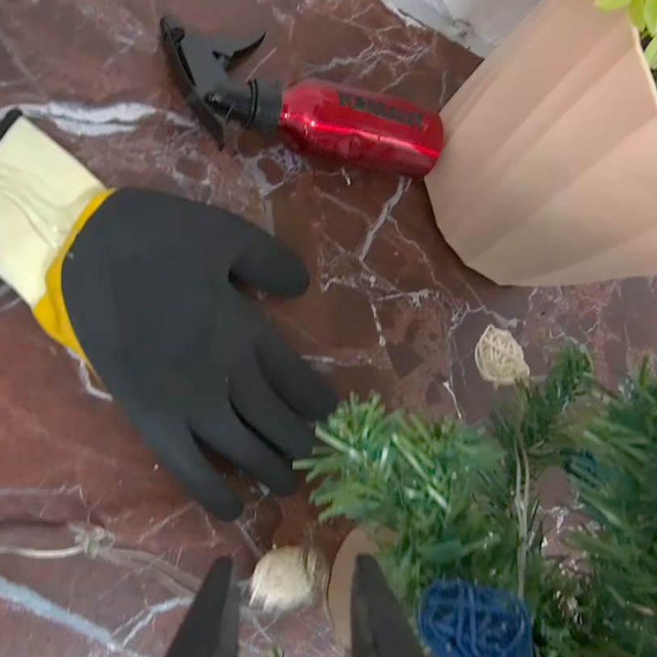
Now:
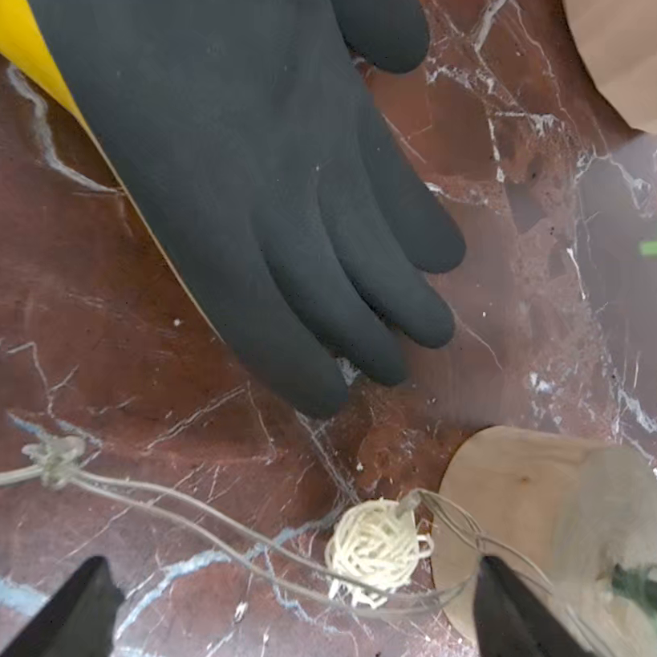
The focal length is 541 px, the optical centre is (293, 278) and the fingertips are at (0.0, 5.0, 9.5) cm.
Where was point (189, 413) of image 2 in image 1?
[163, 518]
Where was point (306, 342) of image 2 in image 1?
[217, 483]
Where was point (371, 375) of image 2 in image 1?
[274, 491]
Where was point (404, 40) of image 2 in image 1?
[290, 284]
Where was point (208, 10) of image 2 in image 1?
[161, 310]
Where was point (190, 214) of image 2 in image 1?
[150, 423]
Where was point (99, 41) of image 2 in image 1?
[105, 344]
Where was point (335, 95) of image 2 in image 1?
[237, 335]
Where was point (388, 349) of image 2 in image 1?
[281, 477]
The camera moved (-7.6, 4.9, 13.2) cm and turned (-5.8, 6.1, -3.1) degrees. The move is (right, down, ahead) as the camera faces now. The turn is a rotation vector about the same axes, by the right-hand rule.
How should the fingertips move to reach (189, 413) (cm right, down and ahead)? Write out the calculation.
Match in image 1: (163, 518)
Lens distortion: small
With the camera's turn undone = (163, 518) rotated by (5.8, -6.1, 3.1) degrees = (95, 453)
Disparity in x = 95 − 189 = -94 px
Pixels from centre = 95 − 293 = -198 px
Depth = (focal length × move right − pixels from centre × move ahead) ÷ disparity = (541 × (-7.6) − (-198) × 13.2) ÷ (-94) = (-4111.6 − (-2613.6)) ÷ (-94) = -1498 ÷ (-94) = 15.9 cm
Right of the camera ≈ -3.1 cm
Down from the camera ≈ 3.7 cm
From the fingertips = (right, down, depth) − fingertips = (-3.1, 3.7, 15.9) − (0.0, 5.0, 9.5) = (-3.1, -1.3, 6.4) cm
Between the fingers? no
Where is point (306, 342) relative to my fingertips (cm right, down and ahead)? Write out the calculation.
Match in image 1: (217, 483)
Lens distortion: small
With the camera's turn undone = (217, 483) rotated by (5.8, -6.1, 3.1) degrees = (151, 420)
Disparity in x = 151 − 306 = -155 px
Pixels from centre = 151 − 293 = -142 px
Depth = (focal length × move right − pixels from centre × move ahead) ÷ disparity = (541 × (-7.6) − (-142) × 13.2) ÷ (-155) = (-4111.6 − (-1874.4)) ÷ (-155) = -2237.2 ÷ (-155) = 14.4 cm
Right of the camera = (x − centre x) × depth ÷ focal length = (306 − 293) × 14.4 ÷ 541 = 0.3 cm
Down from the camera = (y − centre y) × depth ÷ focal length = (342 − 278) × 14.4 ÷ 541 = 1.7 cm
From the fingertips = (right, down, depth) − fingertips = (0.3, 1.7, 14.4) − (0.0, 5.0, 9.5) = (0.3, -3.3, 4.9) cm
Between the fingers? no
